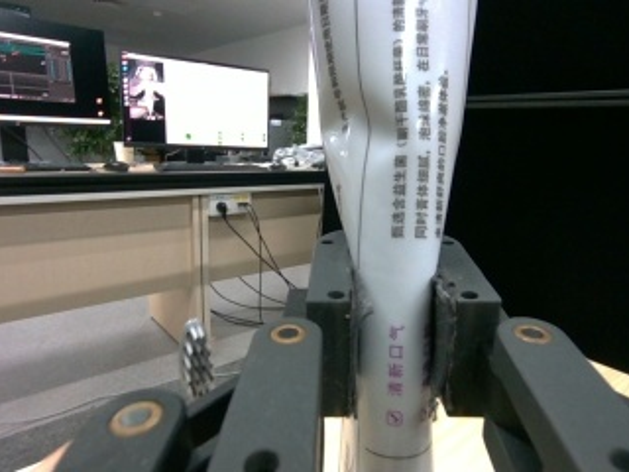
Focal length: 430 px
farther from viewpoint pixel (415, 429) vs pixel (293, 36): pixel (293, 36)
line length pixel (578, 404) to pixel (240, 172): 112.9 cm
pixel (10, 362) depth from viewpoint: 169.1 cm
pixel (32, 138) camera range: 185.0 cm
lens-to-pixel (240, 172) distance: 114.3 cm
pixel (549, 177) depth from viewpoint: 107.2 cm
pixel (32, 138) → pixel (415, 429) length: 216.8 cm
